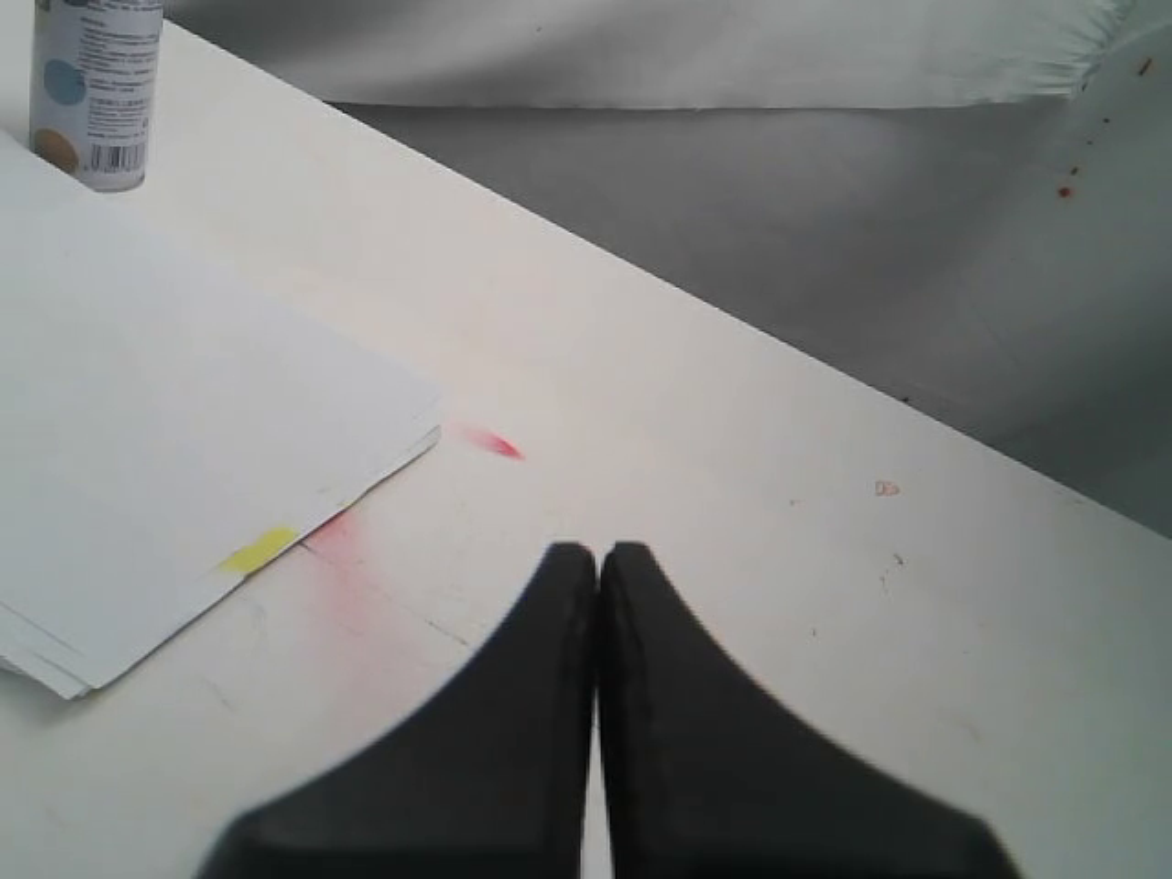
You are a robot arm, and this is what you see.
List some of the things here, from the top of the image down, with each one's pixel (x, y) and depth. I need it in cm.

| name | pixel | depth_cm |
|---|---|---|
| white paper sheet | [594, 54] | 88.6 |
| spray can | [94, 61] | 47.6 |
| white paper sheet | [169, 429] | 37.4 |

